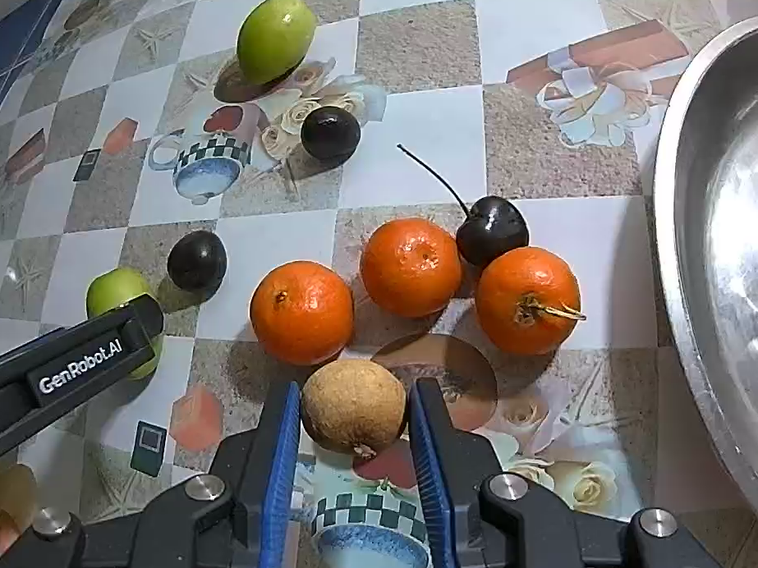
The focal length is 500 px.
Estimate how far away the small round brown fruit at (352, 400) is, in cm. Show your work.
Real size ~ 2.3 cm
Edge pixels: (351, 454), (354, 359)
Size in pixels = sqrt((354 - 351)**2 + (454 - 359)**2) = 95 px
Depth = focal length * real size / size in pixels = 500 * 2.3 / 95 = 12.1 cm
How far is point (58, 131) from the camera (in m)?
0.35
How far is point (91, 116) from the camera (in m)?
0.34
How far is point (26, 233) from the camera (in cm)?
32.1
